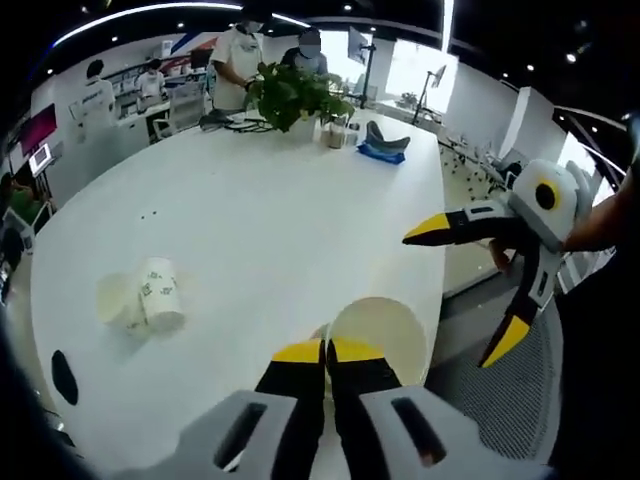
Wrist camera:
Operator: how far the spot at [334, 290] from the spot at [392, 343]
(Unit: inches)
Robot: 7.4 inches
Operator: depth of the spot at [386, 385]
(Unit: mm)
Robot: 61 millimeters
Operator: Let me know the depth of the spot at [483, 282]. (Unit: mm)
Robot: 270 millimeters
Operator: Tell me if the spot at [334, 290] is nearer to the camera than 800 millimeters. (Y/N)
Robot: Y
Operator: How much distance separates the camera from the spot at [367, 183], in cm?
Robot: 56.6 centimeters
